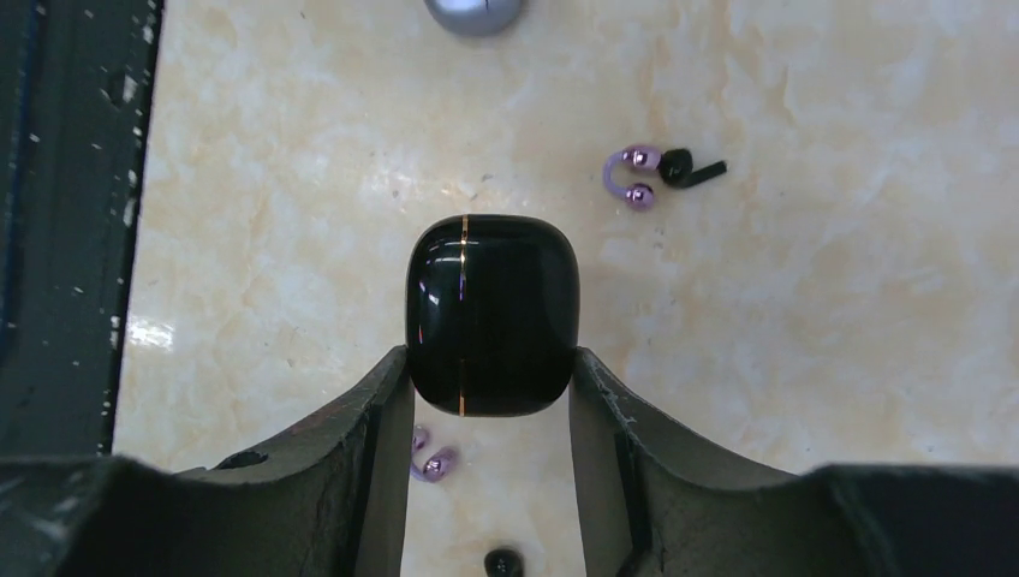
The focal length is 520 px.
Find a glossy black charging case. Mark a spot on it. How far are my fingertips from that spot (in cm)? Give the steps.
Where the fingertips would meet: at (495, 364), depth ~ 14.9 cm
Glossy black charging case: at (493, 315), depth ~ 12.8 cm
Ahead = object depth - fingertip depth = 12.8 - 14.9 = -2.1 cm
Right of the fingertips ~ 0.0 cm
Down from the fingertips ~ -1.5 cm
Straight-line distance = sqrt(ahead**2 + right**2 + down**2) = sqrt((-2.1)**2 + 0.0**2 + (-1.5)**2) = 2.6 cm
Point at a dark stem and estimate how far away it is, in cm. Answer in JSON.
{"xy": [705, 174], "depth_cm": 23.9}
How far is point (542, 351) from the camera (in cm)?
13.2
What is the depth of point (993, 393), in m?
0.24
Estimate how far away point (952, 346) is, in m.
0.24
